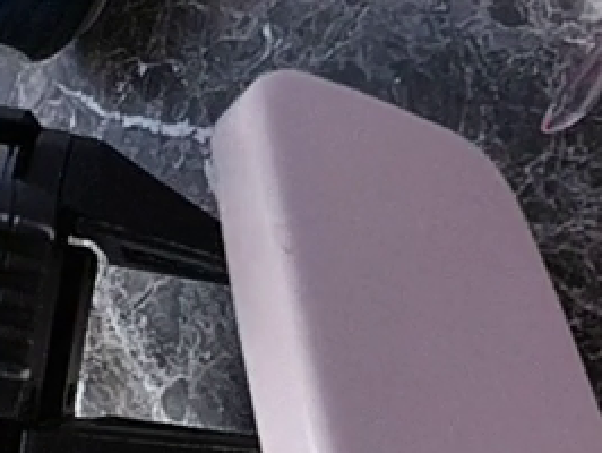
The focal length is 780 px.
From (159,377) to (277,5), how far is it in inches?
5.65

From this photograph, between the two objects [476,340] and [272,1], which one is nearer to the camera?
[476,340]

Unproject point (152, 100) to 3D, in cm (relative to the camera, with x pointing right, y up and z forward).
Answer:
(-6.6, 5.5, 33.6)

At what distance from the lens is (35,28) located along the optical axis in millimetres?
378

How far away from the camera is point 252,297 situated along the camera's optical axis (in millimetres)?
116

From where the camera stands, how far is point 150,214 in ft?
0.624

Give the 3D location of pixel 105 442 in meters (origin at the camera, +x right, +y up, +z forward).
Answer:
(-0.048, -0.051, 0.178)

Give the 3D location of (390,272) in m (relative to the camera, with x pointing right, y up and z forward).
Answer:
(0.014, -0.007, 0.124)

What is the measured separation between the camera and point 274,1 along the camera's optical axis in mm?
283

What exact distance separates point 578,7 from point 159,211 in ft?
0.382

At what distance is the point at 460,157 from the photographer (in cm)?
15.7

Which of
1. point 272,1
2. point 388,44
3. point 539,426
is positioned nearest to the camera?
point 539,426

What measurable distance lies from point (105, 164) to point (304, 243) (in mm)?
88

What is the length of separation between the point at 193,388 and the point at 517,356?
0.157 m

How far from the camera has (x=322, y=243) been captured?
0.390ft

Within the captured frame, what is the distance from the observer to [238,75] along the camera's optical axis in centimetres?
28.8

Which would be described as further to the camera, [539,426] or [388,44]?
[388,44]

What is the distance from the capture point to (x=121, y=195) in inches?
7.39

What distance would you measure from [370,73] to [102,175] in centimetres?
9.0

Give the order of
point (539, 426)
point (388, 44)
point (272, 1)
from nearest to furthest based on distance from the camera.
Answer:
point (539, 426)
point (388, 44)
point (272, 1)

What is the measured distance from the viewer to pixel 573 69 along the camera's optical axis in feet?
0.584

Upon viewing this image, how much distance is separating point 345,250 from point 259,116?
0.090 ft
